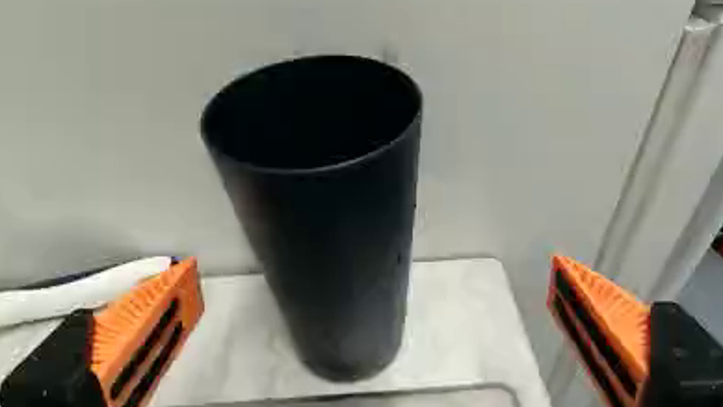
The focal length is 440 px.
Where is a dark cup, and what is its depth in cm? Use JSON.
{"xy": [326, 227], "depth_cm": 16.5}
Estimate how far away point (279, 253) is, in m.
0.180
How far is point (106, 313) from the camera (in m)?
0.137
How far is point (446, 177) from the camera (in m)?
0.280
